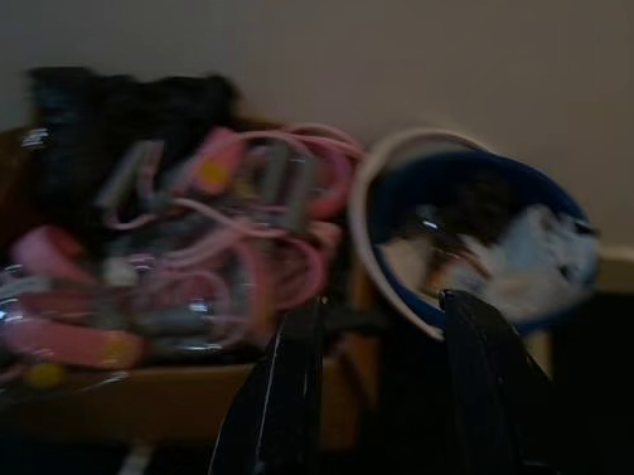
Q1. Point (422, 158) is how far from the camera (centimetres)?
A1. Roughly 73.2 cm.

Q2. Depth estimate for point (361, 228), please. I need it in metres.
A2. Roughly 0.619 m from the viewpoint.

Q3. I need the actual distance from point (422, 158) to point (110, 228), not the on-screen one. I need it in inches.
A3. It comes to 17.1 in.

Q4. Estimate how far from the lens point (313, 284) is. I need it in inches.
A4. About 23.9 in from the camera.

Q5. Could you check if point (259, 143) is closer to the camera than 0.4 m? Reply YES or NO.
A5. NO

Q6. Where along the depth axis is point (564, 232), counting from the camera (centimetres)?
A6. 64.9 cm from the camera.

